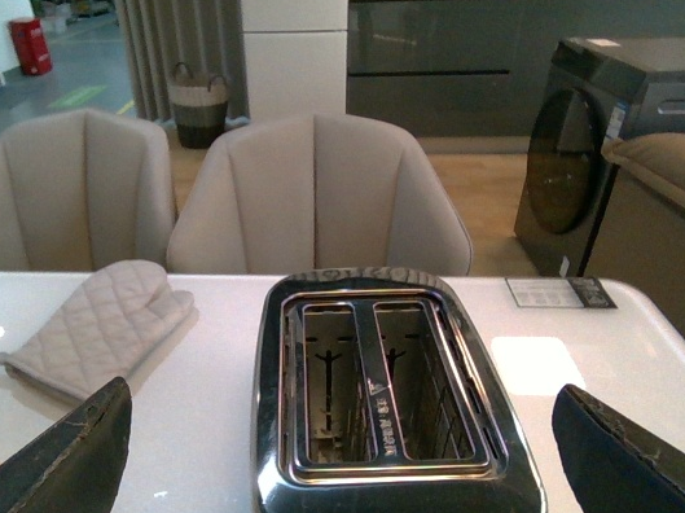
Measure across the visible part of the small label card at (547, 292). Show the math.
True span ≈ 13.4 cm
Edges: (512, 292), (605, 292)
Span in pixels = 605 - 512 = 93 px
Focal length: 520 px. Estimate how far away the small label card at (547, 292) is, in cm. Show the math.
Depth = focal length × true span / span in pixels = 520 × 13.4 / 93 = 74.9 cm
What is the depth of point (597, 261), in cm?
172.1
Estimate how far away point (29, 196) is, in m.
0.994
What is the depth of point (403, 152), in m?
0.893
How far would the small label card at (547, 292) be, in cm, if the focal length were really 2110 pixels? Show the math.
Depth = focal length × true span / span in pixels = 2110 × 13.4 / 93 = 304.0 cm
